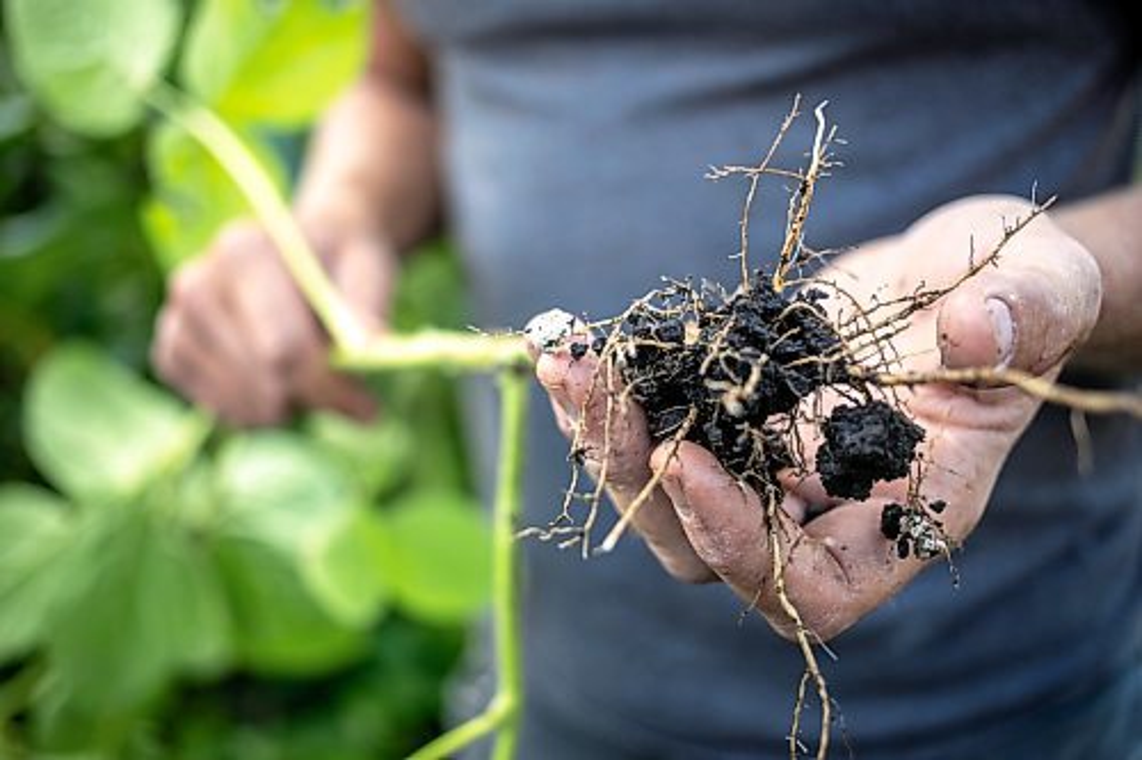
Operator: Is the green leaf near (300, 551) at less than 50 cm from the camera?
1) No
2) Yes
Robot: 1
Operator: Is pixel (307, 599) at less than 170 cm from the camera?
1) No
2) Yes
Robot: 2
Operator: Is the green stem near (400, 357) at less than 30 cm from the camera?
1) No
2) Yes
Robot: 1
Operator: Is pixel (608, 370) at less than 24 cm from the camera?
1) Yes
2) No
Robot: 2
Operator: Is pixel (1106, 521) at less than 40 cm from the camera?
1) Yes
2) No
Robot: 2
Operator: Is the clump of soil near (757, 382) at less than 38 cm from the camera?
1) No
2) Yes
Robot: 1
